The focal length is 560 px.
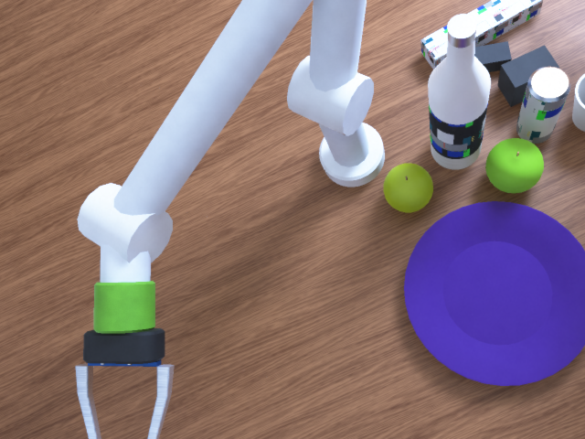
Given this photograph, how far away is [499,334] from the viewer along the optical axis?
29.89 inches

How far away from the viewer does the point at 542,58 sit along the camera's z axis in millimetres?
808

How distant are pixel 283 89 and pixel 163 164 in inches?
15.33

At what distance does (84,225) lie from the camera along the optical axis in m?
0.69

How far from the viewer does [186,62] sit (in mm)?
1039

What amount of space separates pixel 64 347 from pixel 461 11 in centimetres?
85.5

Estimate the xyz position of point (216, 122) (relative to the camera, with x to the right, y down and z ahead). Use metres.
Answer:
(-0.084, -0.107, 0.624)

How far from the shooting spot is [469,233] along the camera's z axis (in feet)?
2.64

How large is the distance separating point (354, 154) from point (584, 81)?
1.118ft

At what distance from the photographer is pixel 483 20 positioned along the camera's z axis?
873 millimetres

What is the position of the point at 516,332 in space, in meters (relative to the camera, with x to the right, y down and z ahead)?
(0.307, 0.154, 0.754)

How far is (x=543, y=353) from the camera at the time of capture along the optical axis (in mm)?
730

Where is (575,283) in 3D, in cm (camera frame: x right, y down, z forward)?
(38.4, 8.7, 74.4)

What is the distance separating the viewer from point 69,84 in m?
1.09

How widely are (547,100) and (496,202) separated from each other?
6.24 inches

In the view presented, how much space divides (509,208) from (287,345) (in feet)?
1.24

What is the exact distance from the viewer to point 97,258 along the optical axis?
0.96 metres
